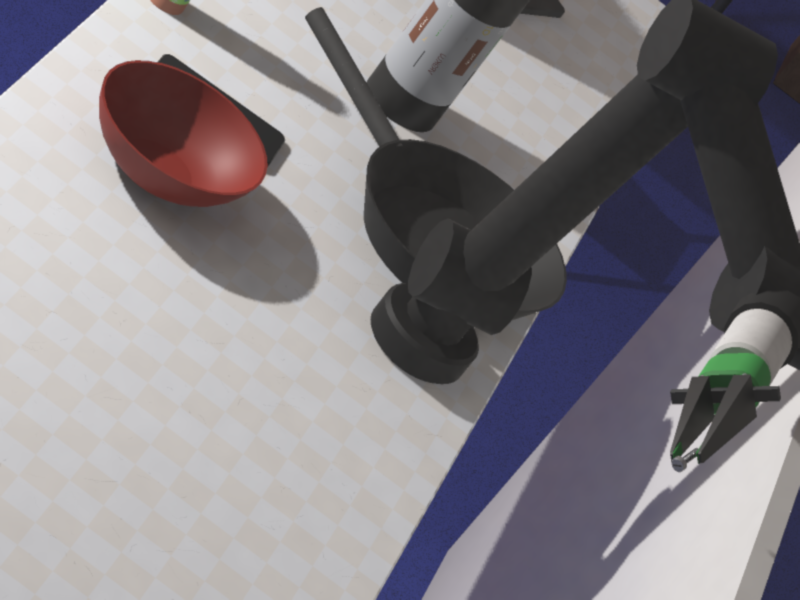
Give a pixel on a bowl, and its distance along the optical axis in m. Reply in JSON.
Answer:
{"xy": [178, 135], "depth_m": 2.652}

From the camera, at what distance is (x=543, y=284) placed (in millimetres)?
2805

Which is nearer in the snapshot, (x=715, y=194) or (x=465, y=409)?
(x=715, y=194)

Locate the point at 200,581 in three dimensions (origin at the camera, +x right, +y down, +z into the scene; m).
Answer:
(-0.162, 0.229, 2.229)

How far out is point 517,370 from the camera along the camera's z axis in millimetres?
4434

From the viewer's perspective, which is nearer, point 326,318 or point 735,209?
point 735,209

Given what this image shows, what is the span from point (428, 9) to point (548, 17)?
0.456 m

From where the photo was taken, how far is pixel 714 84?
7.495ft

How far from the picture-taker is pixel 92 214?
2.503 meters

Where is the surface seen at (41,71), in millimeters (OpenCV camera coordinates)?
(-342, -218, 2620)

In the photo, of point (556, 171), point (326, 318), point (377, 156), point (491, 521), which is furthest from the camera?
point (491, 521)

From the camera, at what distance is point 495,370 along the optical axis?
269.1 cm

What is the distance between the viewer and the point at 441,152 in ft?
9.338

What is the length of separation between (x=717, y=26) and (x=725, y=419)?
38.2 cm

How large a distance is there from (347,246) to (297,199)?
69 mm

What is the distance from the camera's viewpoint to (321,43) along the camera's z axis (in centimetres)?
283.8

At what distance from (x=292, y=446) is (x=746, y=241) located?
446 mm

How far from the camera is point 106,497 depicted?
223.8cm
